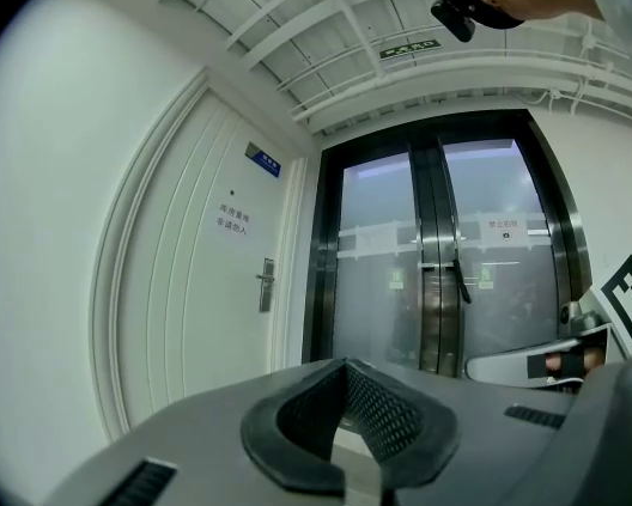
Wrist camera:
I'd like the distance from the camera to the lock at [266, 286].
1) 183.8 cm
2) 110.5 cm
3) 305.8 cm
2)
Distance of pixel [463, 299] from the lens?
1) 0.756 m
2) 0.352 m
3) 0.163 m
1)
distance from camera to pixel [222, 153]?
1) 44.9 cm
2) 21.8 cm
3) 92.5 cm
3)
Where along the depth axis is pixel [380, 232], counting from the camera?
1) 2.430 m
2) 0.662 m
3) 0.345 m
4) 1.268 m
4)
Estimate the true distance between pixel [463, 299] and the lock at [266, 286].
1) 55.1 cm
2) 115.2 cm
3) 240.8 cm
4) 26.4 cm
2)
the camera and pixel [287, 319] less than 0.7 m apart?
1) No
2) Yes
1)
